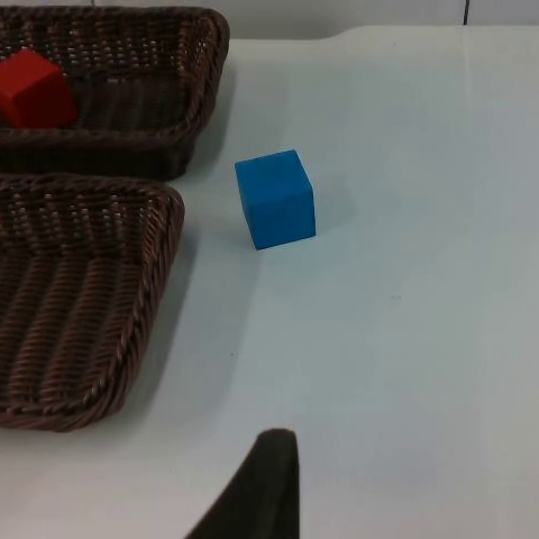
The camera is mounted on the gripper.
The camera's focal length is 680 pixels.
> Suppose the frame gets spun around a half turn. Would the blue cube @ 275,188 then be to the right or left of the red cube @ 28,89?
left
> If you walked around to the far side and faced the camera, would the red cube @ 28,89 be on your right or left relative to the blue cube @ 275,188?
right
